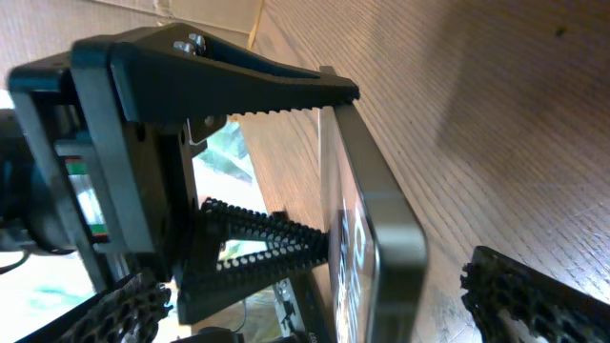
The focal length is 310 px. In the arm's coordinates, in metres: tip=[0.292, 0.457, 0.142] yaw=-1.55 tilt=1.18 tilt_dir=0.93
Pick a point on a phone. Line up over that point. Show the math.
Phone: pixel (377, 253)
Going straight down, the gripper lands at: (551, 261)
Error right in the image ≈ 0.050 m, ignoring height (the point only appears left of the landing spot because of the viewpoint)
Error up in the image ≈ 0.013 m
Image right, in the arm's axes = (cos(yaw), sin(yaw)) = (cos(-1.55), sin(-1.55)) = (0.021, -1.000)
Image up, in the arm's axes = (-sin(yaw), cos(yaw)) = (1.000, 0.021)
Move = error right × image right + error up × image up = 0.050 × (0.021, -1.000) + 0.013 × (1.000, 0.021) = (0.014, -0.050) m
Goal = tip + move = (0.292, 0.457) + (0.014, -0.050) = (0.306, 0.407) m
Distance to move = √(0.014² + (-0.050)²) = 0.052 m
Lined up already (within 0.02 m)? 0.052 ≥ 0.02, so no
